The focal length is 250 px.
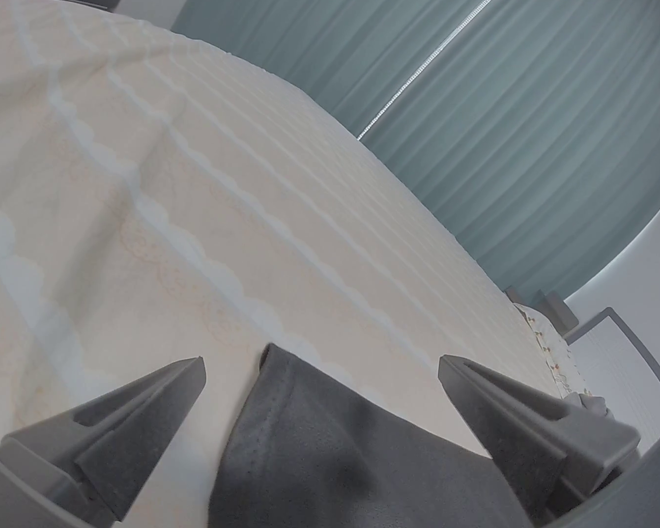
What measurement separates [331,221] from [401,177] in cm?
120.1

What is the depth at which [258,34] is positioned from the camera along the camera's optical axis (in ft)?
3.632

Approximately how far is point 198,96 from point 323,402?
327 millimetres

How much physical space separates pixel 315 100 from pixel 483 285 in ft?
4.019

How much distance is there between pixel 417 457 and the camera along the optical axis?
0.122 meters

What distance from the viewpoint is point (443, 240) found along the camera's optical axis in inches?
29.57

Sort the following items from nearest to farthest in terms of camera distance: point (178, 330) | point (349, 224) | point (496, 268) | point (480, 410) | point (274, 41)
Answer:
1. point (480, 410)
2. point (178, 330)
3. point (349, 224)
4. point (274, 41)
5. point (496, 268)

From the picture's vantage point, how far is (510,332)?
0.634m

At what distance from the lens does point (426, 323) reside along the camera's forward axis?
0.869ft

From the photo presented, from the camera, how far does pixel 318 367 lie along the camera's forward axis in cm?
13.4

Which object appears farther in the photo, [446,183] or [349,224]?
[446,183]

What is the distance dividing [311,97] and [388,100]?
1.391ft

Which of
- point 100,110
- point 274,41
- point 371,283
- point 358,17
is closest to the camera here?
point 100,110

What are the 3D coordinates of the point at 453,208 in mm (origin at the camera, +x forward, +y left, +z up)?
(1318, -689, 298)

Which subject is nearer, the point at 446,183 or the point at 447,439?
the point at 447,439

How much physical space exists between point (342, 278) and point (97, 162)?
18.5 centimetres

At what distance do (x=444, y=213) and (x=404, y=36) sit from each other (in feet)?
3.209

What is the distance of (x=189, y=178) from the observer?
15.0 centimetres

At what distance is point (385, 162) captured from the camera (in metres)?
1.304

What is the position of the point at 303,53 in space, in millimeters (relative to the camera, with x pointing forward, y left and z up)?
(1120, 139, 1153)

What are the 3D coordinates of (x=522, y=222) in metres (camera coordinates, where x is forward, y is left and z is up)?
(1.241, -1.100, 0.214)

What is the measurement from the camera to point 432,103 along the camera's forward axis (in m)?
1.100

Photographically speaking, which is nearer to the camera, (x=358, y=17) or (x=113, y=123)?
(x=113, y=123)
